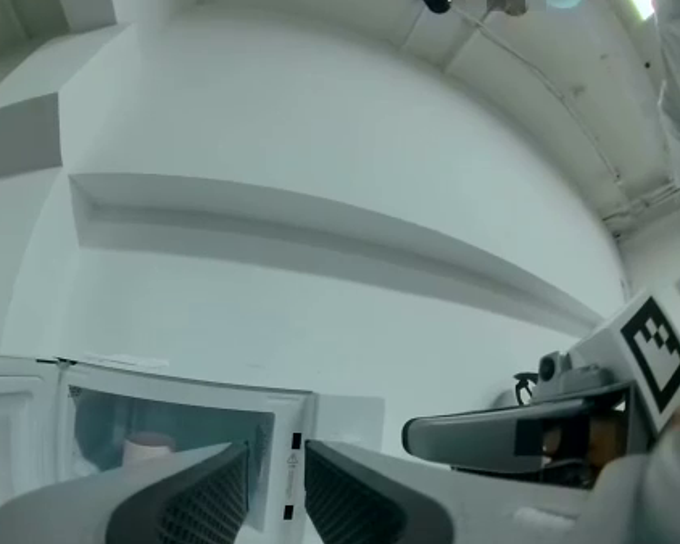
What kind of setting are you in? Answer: I'm in an indoor space with plain white walls, a long recessed ledge and exposed pipes or cables overhead.
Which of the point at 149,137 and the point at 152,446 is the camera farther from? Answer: point at 149,137
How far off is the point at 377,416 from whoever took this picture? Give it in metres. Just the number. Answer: 0.285
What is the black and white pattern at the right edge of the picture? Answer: A square fiducial marker
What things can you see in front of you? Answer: I can see a white microwave-like box with its door open, a pinkish cylindrical object, a grey device with a dark opening, a black and white square marker, and my gripper's fingers.
